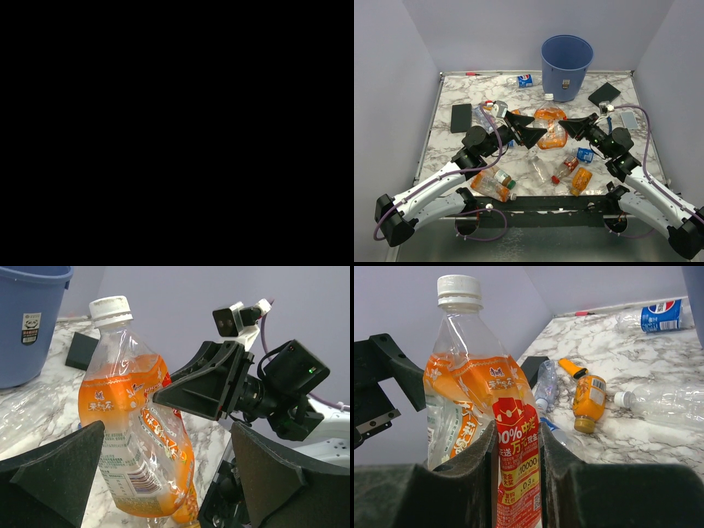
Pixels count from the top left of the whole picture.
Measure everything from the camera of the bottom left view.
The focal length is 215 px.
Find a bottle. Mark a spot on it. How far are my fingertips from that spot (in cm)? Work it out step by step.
Where the fingertips would meet: at (166, 426), depth ≈ 14.9 cm
Bottle: at (137, 430), depth ≈ 17.3 cm
Ahead = object depth - fingertip depth = 17.3 - 14.9 = 2.4 cm
Right of the fingertips ≈ -2.5 cm
Down from the fingertips ≈ 0.6 cm
Total distance = √(ahead² + right² + down²) = √(2.4² + (-2.5)² + 0.6²) = 3.5 cm
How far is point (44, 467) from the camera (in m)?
0.08
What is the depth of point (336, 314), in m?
0.57
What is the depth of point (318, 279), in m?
0.55
